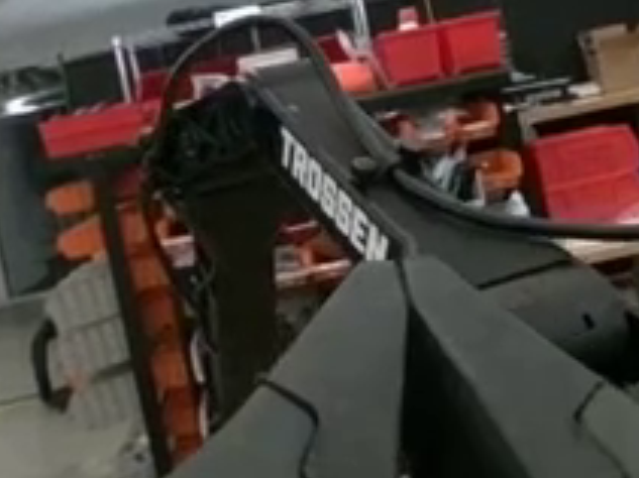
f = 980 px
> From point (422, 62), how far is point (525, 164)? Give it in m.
about 0.39 metres
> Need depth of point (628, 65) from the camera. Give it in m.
about 4.58 metres
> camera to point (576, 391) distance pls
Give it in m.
about 0.07 metres
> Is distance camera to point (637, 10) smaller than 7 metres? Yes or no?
yes
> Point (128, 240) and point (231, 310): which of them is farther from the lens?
point (128, 240)
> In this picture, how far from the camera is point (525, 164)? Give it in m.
about 2.40 metres
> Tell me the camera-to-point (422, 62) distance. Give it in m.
about 2.22 metres
